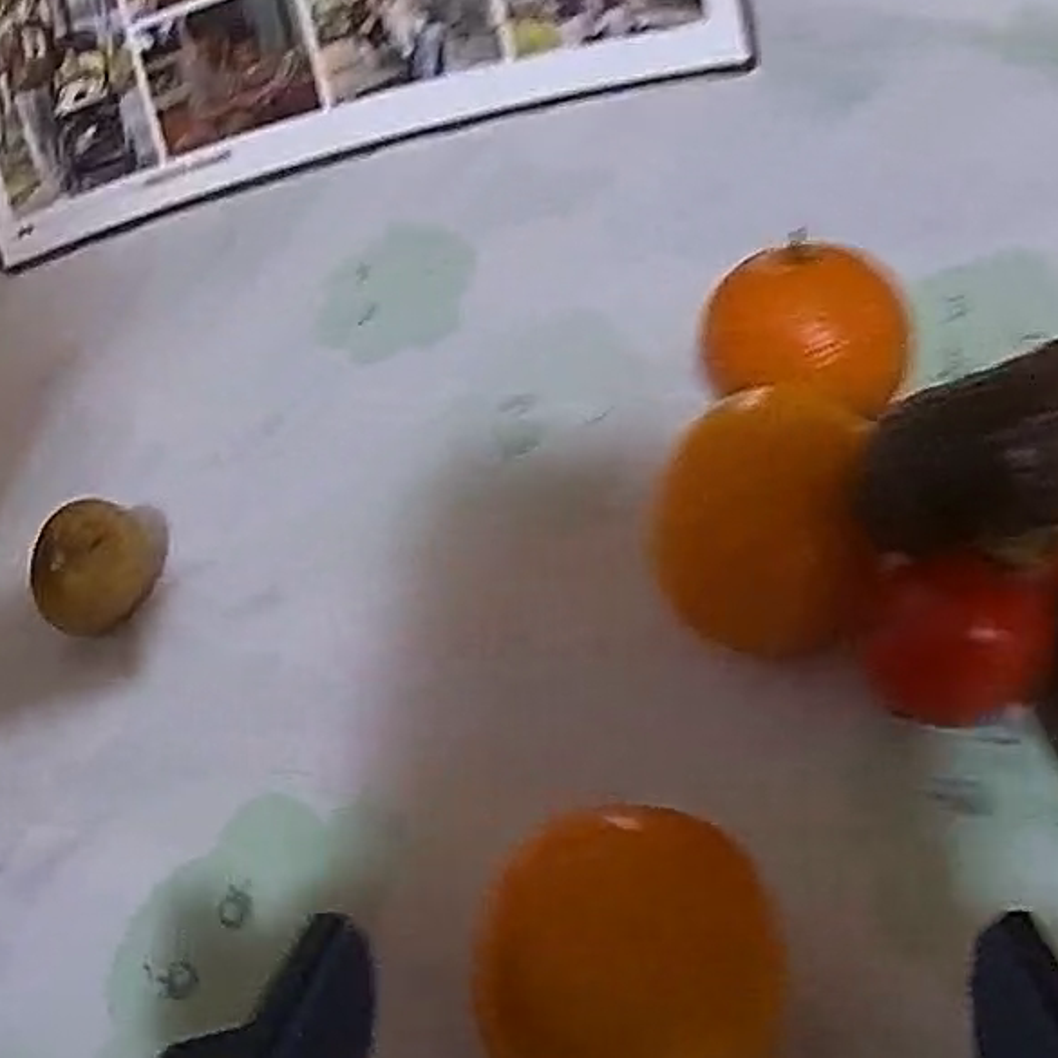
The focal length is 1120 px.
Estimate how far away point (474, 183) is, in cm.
31.8
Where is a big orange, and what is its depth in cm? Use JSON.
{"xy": [811, 311], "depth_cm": 19.6}
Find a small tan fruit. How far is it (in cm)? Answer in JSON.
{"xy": [96, 556], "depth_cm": 20.4}
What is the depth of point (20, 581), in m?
0.23
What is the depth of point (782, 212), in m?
0.27
